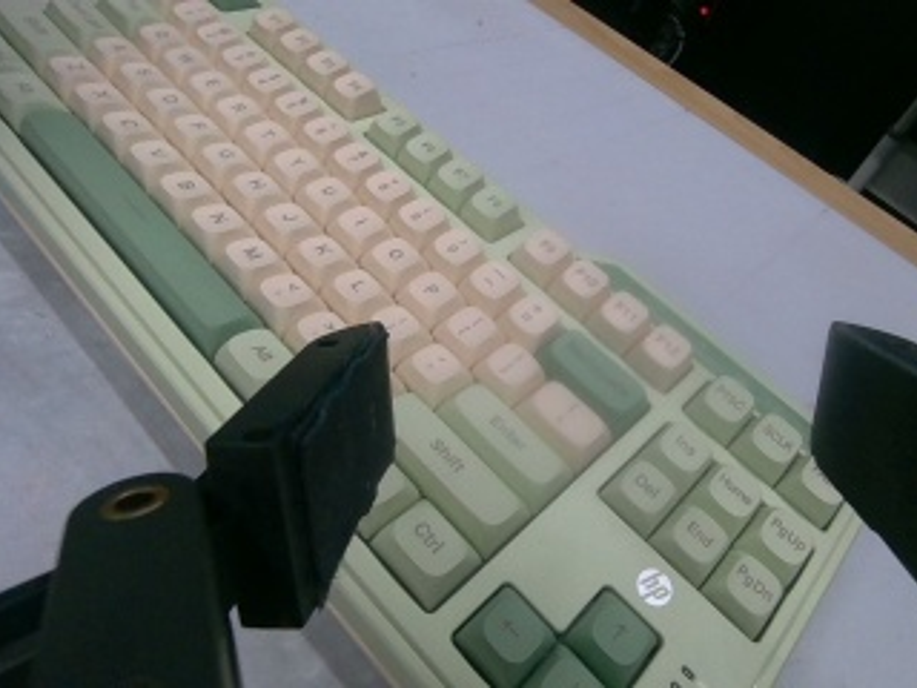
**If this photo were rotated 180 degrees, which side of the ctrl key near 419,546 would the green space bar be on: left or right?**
Right

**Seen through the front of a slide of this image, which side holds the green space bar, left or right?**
Left

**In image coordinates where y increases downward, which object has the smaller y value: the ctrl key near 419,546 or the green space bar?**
The green space bar

